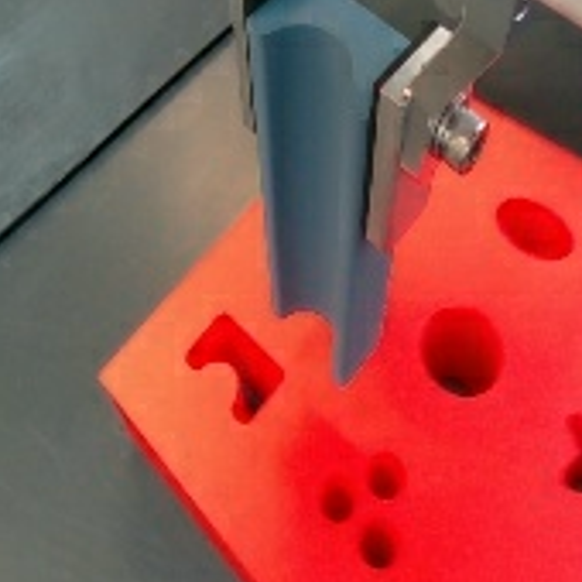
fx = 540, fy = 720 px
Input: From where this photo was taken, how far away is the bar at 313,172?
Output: 149 millimetres
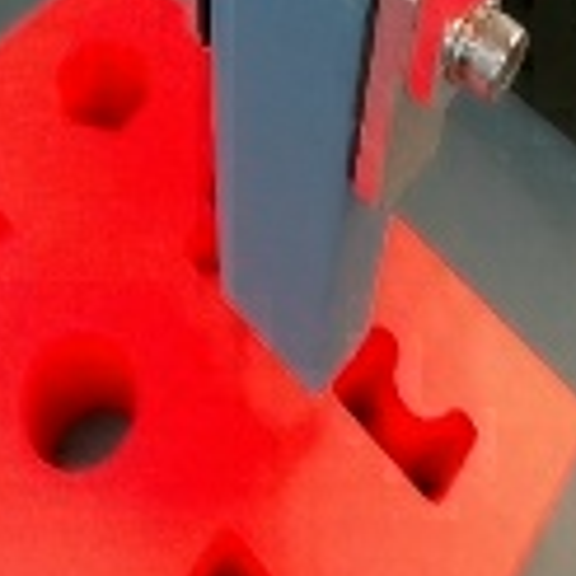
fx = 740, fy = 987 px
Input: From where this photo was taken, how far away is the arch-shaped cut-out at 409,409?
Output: 234 millimetres
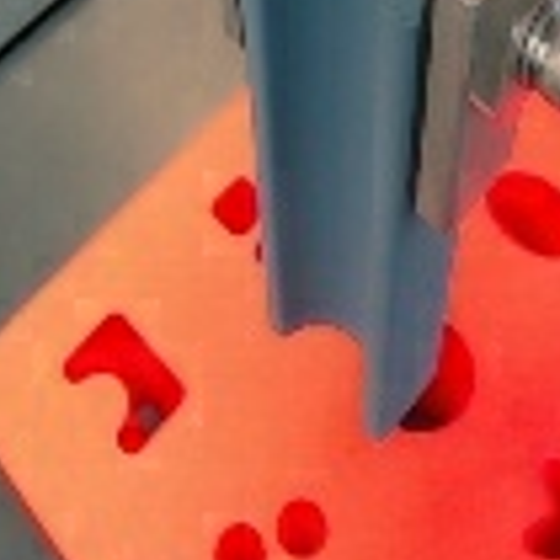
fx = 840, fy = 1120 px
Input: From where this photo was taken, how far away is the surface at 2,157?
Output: 410 millimetres
